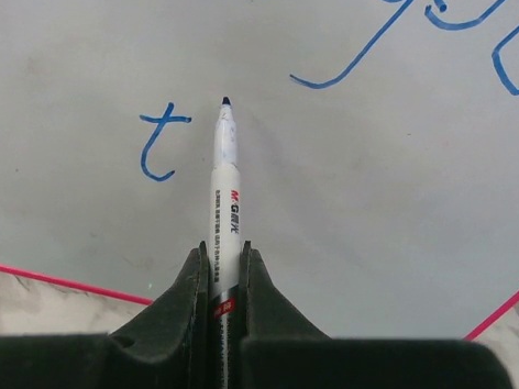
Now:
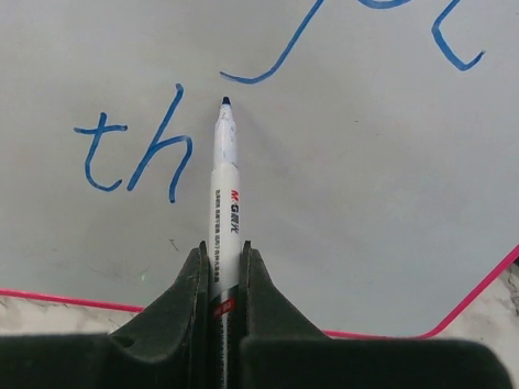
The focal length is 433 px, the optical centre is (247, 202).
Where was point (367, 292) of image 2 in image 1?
[391, 306]
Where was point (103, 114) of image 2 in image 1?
[171, 104]
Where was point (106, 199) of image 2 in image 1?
[155, 188]
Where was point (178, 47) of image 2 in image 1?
[255, 47]
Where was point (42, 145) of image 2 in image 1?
[105, 129]
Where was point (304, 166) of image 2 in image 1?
[352, 173]
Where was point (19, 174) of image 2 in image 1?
[76, 155]
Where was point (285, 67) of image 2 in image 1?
[351, 76]
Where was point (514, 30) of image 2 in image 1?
out of view
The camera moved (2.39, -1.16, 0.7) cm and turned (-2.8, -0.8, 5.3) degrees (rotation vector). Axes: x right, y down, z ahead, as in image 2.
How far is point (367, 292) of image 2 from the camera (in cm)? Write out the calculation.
Match in image 1: (391, 306)
Lens distortion: small
Without the rotation = (391, 306) rotated by (2.8, 0.8, -5.3) degrees = (404, 270)
Disparity in x = 404 - 367 = 37 px
Pixels from centre = 404 - 247 = 157 px
Depth = (focal length · move right - pixels from centre · move ahead) / disparity = (433 · 2.39 - 157 · 0.7) / 37 = (1034.87 - 109.9) / 37 = 924.97 / 37 = 25.0 cm
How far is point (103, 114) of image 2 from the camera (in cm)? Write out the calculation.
Match in image 1: (171, 104)
Lens distortion: small
Without the rotation = (171, 104) rotated by (2.8, 0.8, -5.3) degrees = (167, 89)
Disparity in x = 167 - 103 = 64 px
Pixels from centre = 167 - 247 = -80 px
Depth = (focal length · move right - pixels from centre · move ahead) / disparity = (433 · 2.39 - (-80) · 0.7) / 64 = (1034.87 - (-56)) / 64 = 1090.87 / 64 = 17.0 cm
